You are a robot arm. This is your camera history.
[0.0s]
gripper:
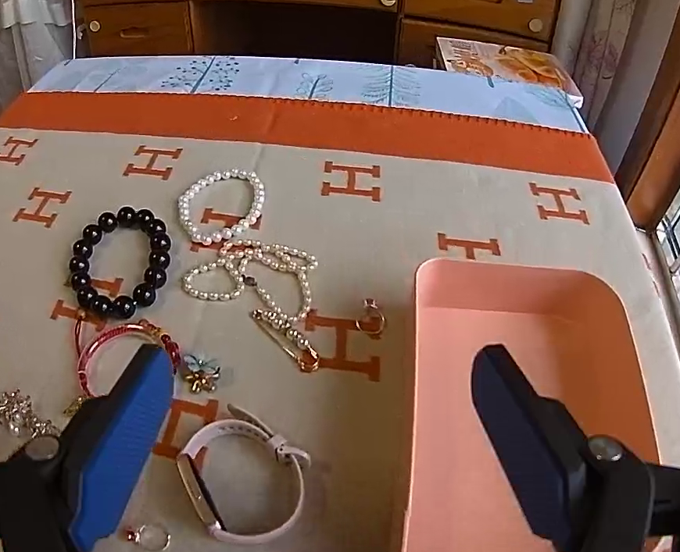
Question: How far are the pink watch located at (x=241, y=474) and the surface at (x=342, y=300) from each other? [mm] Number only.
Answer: 125

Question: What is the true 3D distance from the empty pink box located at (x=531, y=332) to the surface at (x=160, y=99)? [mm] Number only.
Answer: 413

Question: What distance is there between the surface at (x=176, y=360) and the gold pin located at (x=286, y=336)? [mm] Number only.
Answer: 67

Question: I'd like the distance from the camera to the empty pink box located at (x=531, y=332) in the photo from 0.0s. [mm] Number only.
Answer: 285

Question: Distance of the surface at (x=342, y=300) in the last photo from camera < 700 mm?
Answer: Yes.

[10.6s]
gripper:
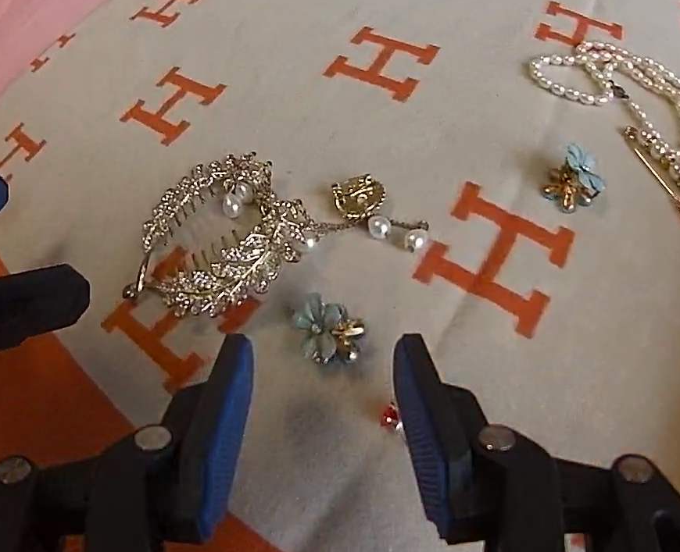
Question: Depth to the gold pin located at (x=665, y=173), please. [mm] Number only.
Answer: 161

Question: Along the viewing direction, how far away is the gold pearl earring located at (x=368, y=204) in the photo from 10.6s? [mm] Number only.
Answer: 170

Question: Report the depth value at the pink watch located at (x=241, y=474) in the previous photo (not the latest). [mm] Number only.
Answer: 229

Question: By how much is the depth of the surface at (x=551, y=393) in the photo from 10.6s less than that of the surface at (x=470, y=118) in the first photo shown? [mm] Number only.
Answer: 303

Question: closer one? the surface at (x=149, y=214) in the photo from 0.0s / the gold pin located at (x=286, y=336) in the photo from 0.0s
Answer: gold pin located at (x=286, y=336) in the photo from 0.0s

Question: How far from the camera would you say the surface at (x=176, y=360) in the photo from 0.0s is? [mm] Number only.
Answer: 261

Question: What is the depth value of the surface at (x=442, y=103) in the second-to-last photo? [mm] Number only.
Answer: 458

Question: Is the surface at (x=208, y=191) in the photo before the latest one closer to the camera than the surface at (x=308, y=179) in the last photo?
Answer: No.

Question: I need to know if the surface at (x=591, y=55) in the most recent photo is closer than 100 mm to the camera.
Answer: No.

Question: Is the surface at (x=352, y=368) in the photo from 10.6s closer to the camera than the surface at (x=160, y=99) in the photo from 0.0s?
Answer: Yes.

